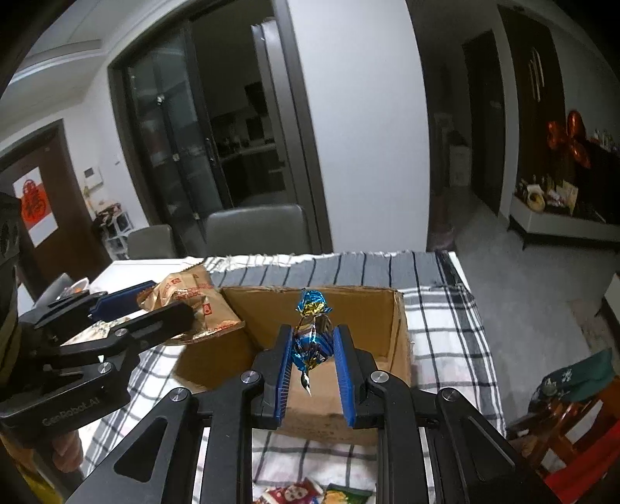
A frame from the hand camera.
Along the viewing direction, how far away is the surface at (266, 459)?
9 inches.
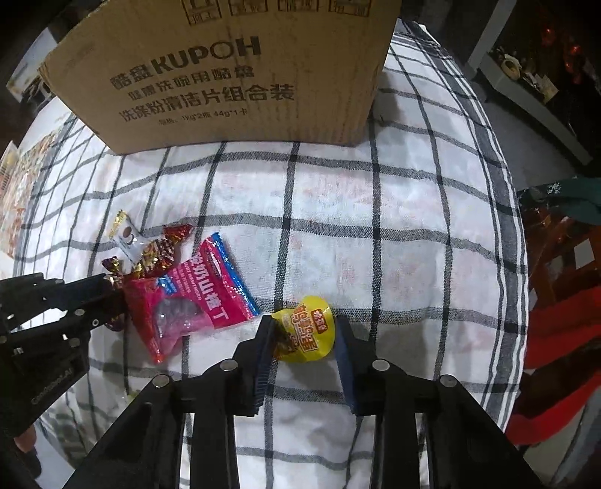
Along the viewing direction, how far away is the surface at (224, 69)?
4 inches.
